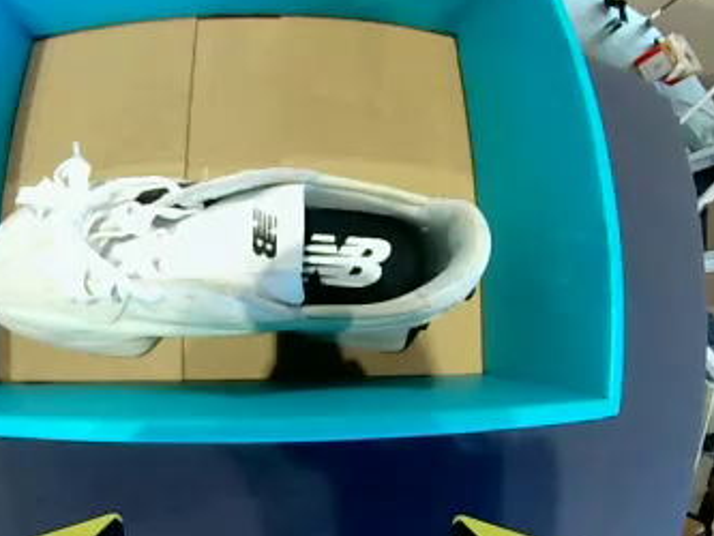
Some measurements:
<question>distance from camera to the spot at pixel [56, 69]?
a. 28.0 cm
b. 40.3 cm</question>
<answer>a. 28.0 cm</answer>
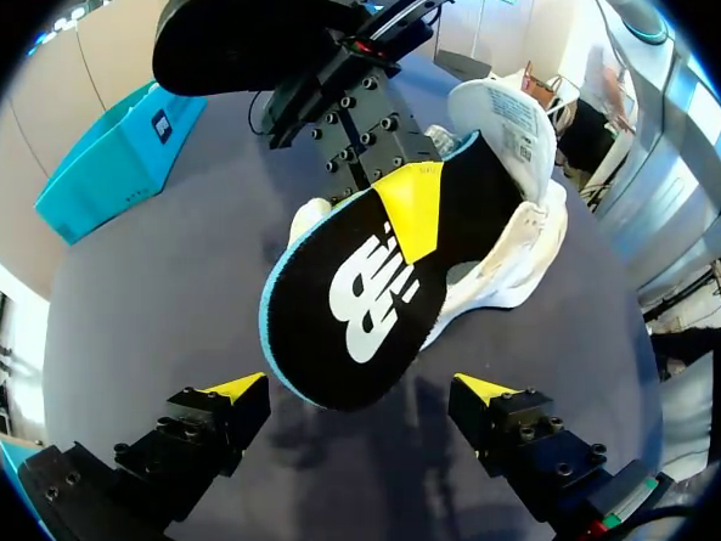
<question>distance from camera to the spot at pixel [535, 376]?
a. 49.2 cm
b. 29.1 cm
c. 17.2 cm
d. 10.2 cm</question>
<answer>c. 17.2 cm</answer>
